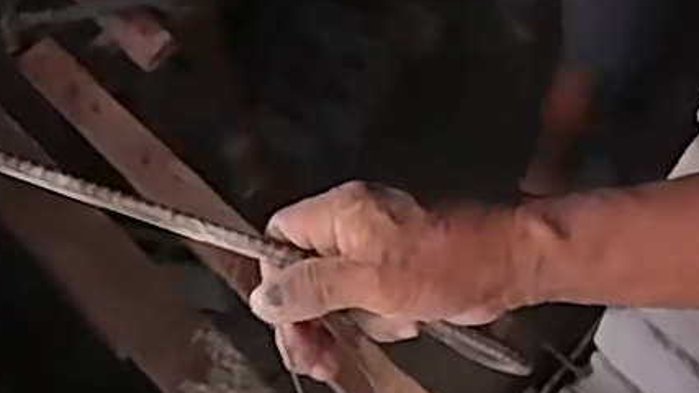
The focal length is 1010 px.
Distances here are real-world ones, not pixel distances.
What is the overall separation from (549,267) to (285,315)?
126 millimetres

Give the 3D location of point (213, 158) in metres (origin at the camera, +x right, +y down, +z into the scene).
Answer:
(-0.335, -0.095, 2.521)

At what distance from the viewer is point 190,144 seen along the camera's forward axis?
8.204 feet

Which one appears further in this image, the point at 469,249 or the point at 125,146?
the point at 125,146

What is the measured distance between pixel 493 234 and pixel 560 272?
3.7 centimetres

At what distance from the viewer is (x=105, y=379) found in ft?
7.209

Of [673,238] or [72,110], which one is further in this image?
[72,110]

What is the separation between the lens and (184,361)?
1.500m

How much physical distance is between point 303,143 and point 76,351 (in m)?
0.819

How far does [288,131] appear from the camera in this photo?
264.0 centimetres

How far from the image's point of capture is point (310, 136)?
8.757ft

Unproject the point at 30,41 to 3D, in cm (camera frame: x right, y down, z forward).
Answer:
(-55.5, -27.0, 178.4)

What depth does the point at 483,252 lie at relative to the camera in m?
0.464

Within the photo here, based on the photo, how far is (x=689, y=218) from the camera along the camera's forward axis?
44.9cm

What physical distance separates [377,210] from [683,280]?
0.145 meters

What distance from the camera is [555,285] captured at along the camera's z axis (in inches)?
18.87

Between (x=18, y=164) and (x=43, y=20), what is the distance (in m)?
1.376

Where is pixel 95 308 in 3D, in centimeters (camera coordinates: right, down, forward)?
(-37.8, 16.7, 153.3)

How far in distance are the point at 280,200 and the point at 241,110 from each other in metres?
0.259

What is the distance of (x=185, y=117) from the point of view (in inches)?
97.55

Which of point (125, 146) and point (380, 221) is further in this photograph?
point (125, 146)
